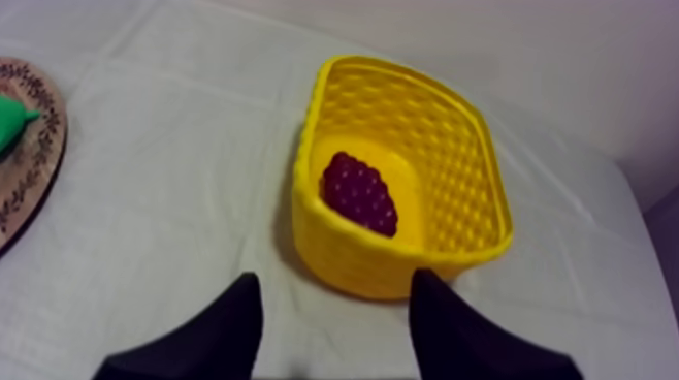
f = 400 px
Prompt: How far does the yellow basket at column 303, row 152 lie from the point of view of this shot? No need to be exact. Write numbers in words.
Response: twenty-seven centimetres

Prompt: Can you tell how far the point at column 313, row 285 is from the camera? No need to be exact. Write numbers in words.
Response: thirty-three centimetres

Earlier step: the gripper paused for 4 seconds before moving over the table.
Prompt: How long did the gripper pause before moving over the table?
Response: 4 seconds

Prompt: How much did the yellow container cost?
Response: The photo doesn't show its price, so I can't tell.

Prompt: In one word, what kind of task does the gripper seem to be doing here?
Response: Sorting

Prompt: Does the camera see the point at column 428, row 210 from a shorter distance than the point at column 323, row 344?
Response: no

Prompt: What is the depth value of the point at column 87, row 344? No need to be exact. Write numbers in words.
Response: twenty-four centimetres

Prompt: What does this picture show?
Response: A yellow basket with a dark purple, bumpy, berry-like object inside sits on a white-covered surface, with part of a patterned round plate holding something green at the left and two black gripper fingers at the bottom.

